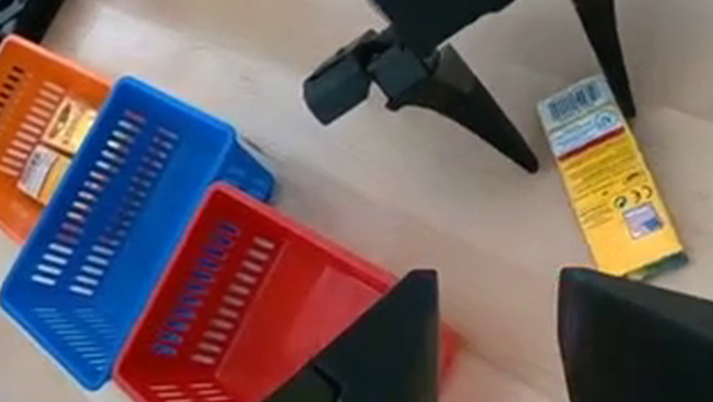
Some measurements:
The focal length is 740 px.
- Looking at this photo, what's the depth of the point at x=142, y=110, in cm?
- around 47 cm
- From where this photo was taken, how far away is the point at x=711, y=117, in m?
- around 0.31 m
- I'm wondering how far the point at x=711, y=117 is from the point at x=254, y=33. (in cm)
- around 30 cm
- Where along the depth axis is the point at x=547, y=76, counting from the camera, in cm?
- around 36 cm
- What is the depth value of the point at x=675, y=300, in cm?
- around 8 cm
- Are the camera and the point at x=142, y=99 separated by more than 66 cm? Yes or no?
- no
